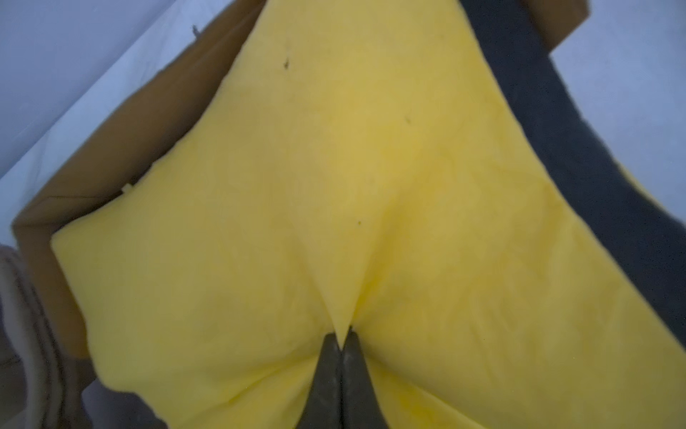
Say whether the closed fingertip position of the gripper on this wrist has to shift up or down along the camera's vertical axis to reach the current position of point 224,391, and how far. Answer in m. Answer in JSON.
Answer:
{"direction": "down", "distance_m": 0.020}

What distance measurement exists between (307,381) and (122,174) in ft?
0.379

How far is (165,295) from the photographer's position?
101 millimetres

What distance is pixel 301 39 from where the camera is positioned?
8.6 cm

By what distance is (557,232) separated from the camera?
0.241ft

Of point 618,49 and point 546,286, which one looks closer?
point 546,286

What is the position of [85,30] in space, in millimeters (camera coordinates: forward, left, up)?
(167, 176, 115)

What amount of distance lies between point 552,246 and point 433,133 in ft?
0.159

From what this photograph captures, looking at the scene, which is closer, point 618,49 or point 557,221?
point 557,221

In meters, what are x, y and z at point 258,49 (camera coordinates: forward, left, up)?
(0.089, 0.030, 0.055)

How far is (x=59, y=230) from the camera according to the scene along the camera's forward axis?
0.359ft

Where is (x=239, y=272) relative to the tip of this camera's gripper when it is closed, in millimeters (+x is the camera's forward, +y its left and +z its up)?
(5, 40, 25)

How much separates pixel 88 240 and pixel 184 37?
0.124 meters

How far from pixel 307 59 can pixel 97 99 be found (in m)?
0.180

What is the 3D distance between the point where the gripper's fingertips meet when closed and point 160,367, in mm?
72

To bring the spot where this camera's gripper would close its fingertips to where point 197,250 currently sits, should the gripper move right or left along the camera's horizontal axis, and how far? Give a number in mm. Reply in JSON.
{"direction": "left", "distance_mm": 59}

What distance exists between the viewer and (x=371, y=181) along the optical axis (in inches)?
3.27

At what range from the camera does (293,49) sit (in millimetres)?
87

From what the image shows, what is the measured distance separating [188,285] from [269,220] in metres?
0.044

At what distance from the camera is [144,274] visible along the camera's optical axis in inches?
4.04

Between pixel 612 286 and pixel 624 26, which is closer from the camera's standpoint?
pixel 612 286

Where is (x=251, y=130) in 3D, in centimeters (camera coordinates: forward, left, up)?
(9.4, 3.4, 2.8)

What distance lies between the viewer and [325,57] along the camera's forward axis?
8.5 centimetres

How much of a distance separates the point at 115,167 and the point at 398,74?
0.402ft

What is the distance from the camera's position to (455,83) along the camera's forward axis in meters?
0.081
